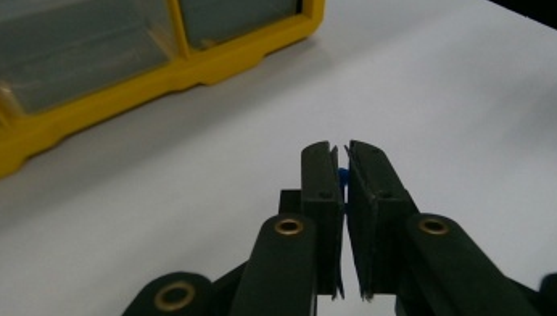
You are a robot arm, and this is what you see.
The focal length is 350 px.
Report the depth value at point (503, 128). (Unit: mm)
260 mm

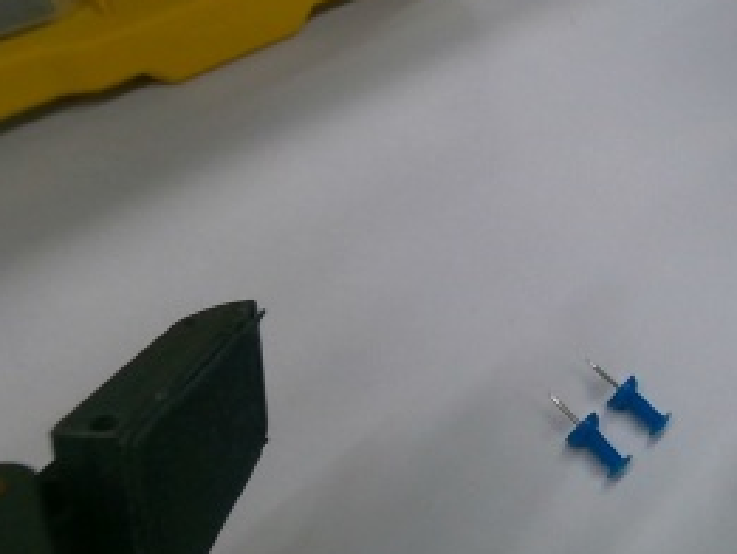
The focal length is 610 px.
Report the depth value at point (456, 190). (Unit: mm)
177 mm

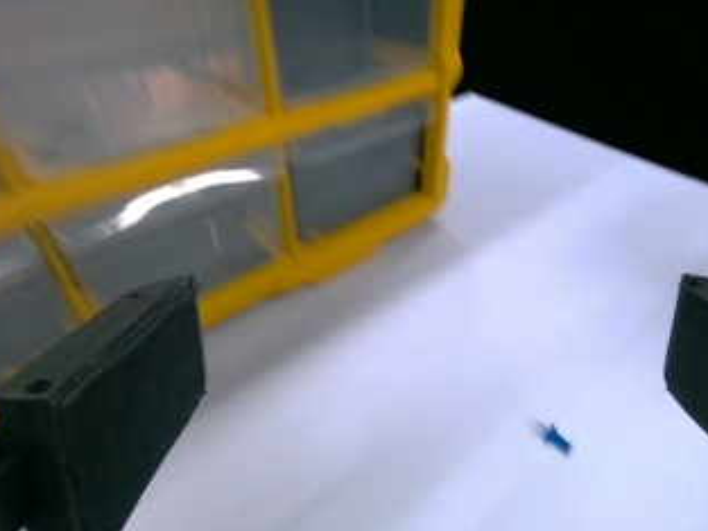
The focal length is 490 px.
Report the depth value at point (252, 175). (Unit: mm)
261 mm

